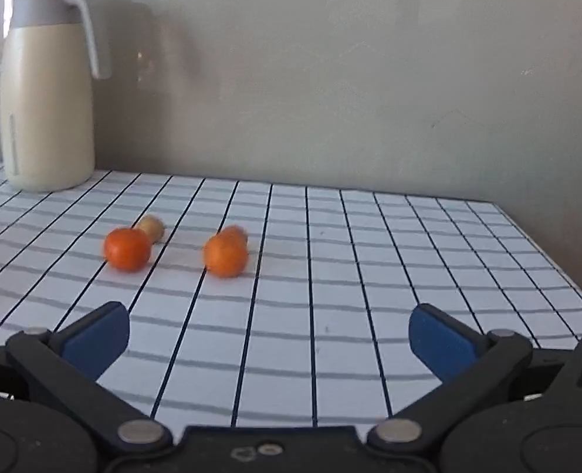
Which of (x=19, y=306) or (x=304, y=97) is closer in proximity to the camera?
(x=19, y=306)

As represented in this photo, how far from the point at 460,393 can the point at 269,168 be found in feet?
1.875

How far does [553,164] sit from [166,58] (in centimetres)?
61.6

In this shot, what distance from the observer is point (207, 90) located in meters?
0.578

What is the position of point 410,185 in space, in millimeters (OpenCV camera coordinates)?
(177, -73, 630)

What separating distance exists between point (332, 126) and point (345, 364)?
0.388 meters

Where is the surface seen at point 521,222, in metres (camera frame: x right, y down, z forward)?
(0.380, -0.017, 0.651)

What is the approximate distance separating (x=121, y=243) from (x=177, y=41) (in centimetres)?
33.8

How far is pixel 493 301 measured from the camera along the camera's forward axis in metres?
0.371

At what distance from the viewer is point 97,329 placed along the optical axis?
0.107m

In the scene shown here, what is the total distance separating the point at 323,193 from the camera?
580 mm

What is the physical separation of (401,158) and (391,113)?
68mm

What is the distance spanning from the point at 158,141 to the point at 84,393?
59.0 centimetres

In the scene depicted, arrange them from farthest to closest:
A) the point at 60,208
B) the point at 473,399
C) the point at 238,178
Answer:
the point at 238,178, the point at 60,208, the point at 473,399

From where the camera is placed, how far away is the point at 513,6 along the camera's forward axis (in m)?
0.513

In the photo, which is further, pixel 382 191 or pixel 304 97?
pixel 382 191

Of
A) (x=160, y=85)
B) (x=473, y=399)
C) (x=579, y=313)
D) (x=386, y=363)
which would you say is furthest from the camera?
(x=160, y=85)

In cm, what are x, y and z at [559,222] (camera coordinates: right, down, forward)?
(46.1, -1.6, 65.0)

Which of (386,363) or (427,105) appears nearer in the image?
(386,363)

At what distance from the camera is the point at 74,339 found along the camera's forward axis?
0.312 feet

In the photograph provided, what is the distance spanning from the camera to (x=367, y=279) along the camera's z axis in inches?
15.60

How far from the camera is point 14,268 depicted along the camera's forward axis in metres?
0.345

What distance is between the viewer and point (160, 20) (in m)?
0.537
